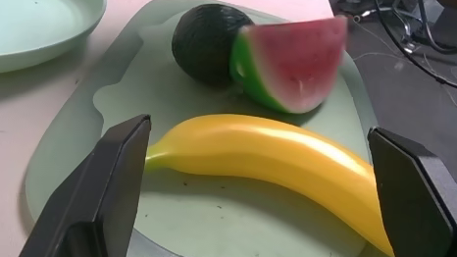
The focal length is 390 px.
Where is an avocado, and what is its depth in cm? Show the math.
Pixel: (204, 36)
Endpoints: (194, 78), (221, 5)
Span in pixels = √((221 - 194)² + (78 - 5)²) = 78 px
Real span ≈ 5.5 cm
Depth = focal length × real span / span in pixels = 390 × 5.5 / 78 = 27.5 cm
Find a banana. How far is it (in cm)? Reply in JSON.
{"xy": [282, 154], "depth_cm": 20.9}
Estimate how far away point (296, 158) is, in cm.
20.8
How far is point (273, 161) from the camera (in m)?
0.21
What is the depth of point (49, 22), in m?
0.30
